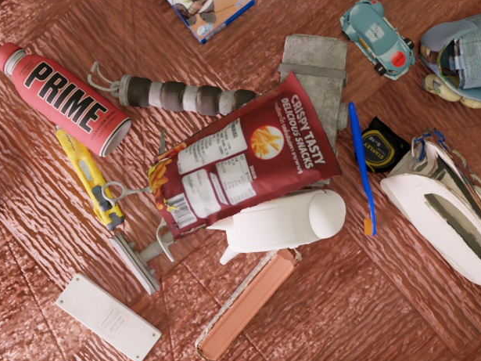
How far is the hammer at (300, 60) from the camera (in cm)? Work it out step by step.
Opposite edges: (93, 61), (348, 112)
True size across the view ≈ 32.1 cm
Size in pixels = √((348 − 93)² + (112 − 61)²) = 260 px
Focal length ≈ 720 px
Distance from the camera = focal length × true size ÷ size in pixels = 720 × 32.1 ÷ 260 = 88.9 cm
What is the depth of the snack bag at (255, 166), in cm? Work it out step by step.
Opposite edges: (152, 195), (319, 120)
True size across the view ≈ 20.7 cm
Size in pixels = √((319 − 152)² + (195 − 120)²) = 183 px
Distance from the camera = focal length × true size ÷ size in pixels = 720 × 20.7 ÷ 183 = 81.4 cm
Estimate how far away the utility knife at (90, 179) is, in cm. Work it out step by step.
Opposite edges: (58, 127), (113, 230)
True size across the view ≈ 15.0 cm
Size in pixels = √((113 − 58)² + (230 − 127)²) = 117 px
Distance from the camera = focal length × true size ÷ size in pixels = 720 × 15.0 ÷ 117 = 92.3 cm
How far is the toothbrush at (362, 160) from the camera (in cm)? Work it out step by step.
Opposite edges: (353, 102), (372, 236)
True size across the view ≈ 16.8 cm
Size in pixels = √((372 − 353)² + (236 − 102)²) = 135 px
Distance from the camera = focal length × true size ÷ size in pixels = 720 × 16.8 ÷ 135 = 89.6 cm
